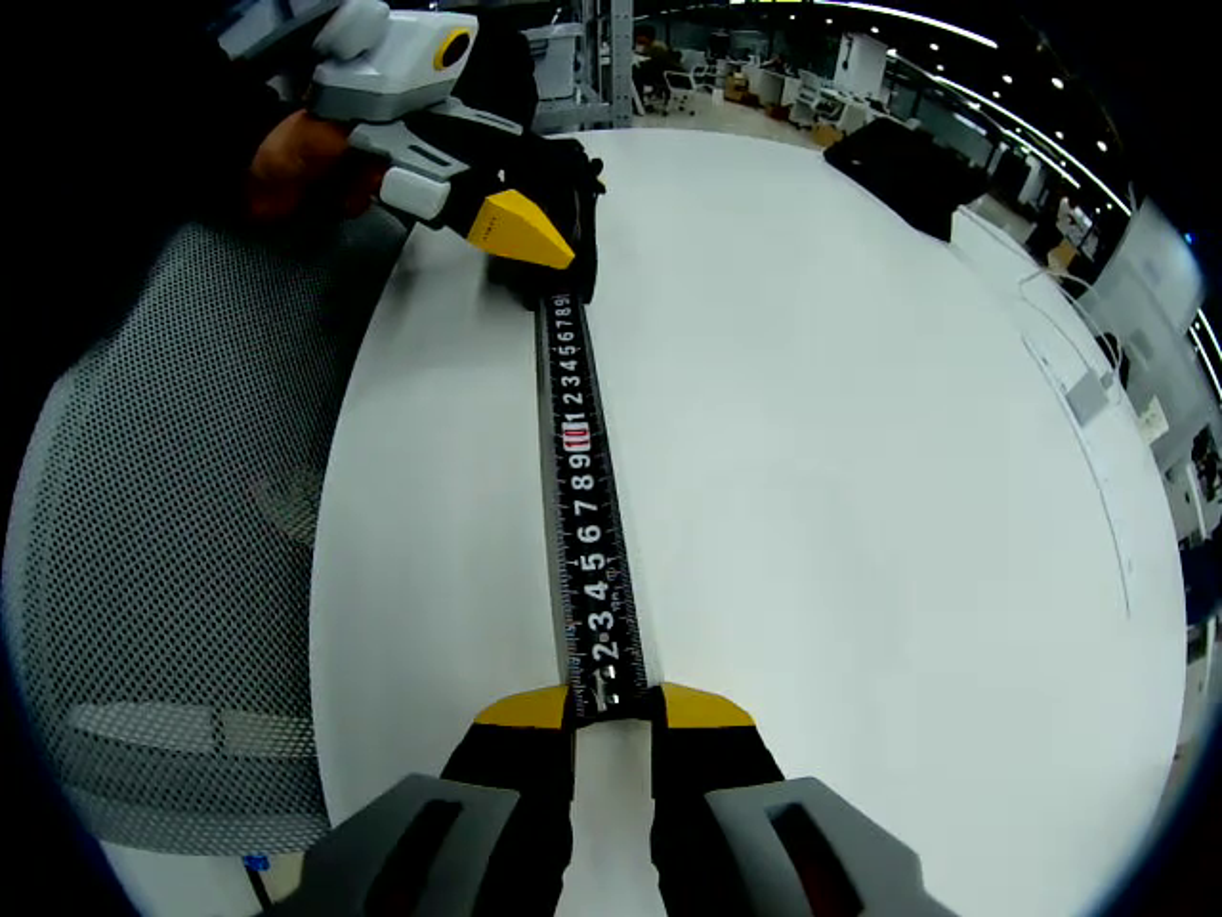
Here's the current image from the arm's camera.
How far into the scene is the tape measure, counting from the camera?
A. 12.1 cm
B. 8.5 cm
A
Judging by the image, how wide do you think the tape measure is?
A. 6.4 cm
B. 2.3 cm
C. 3.9 cm
D. 10.5 cm
B
